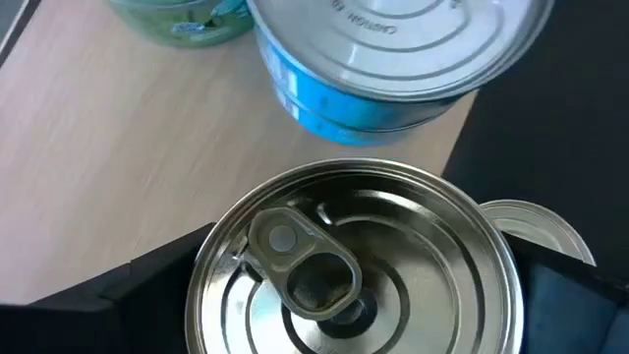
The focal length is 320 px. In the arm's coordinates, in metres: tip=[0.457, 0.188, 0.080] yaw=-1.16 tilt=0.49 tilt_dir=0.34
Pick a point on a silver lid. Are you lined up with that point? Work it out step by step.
Silver lid: pixel (521, 217)
Spot straight below the gripper: (346, 235)
Gap right in the image ≈ 0.085 m
Gap up in the image ≈ 0.007 m
Image right, in the arm's axes = (cos(yaw), sin(yaw)) = (cos(-1.16), sin(-1.16)) = (0.399, -0.917)
Image up, in the arm's axes = (-sin(yaw), cos(yaw)) = (0.917, 0.399)
Move = gap right * image right + gap up * image up = 0.085 * (0.399, -0.917) + 0.007 * (0.917, 0.399) = (0.040, -0.075) m
Target = tip + move = (0.457, 0.188) + (0.040, -0.075) = (0.497, 0.113) m
Length of the move = sqrt(0.040^2 + (-0.075)^2) = 0.085 m
Lined up (within 0.02 m)? 0.085 >= 0.02, so no
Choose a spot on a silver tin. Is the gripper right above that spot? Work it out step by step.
Silver tin: pixel (437, 304)
Spot straight below the gripper: (346, 235)
Gap right in the image ≈ 0.019 m
Gap up in the image ≈ -0.016 m
Image right, in the arm's axes = (cos(yaw), sin(yaw)) = (cos(-1.16), sin(-1.16)) = (0.399, -0.917)
Image up, in the arm's axes = (-sin(yaw), cos(yaw)) = (0.917, 0.399)
Move = gap right * image right + gap up * image up = 0.019 * (0.399, -0.917) + (-0.016) * (0.917, 0.399) = (-0.007, -0.024) m
Target = tip + move = (0.457, 0.188) + (-0.007, -0.024) = (0.450, 0.164) m
Length of the move = sqrt((-0.007)^2 + (-0.024)^2) = 0.025 m
Lined up (within 0.02 m)? 0.025 >= 0.02, so no
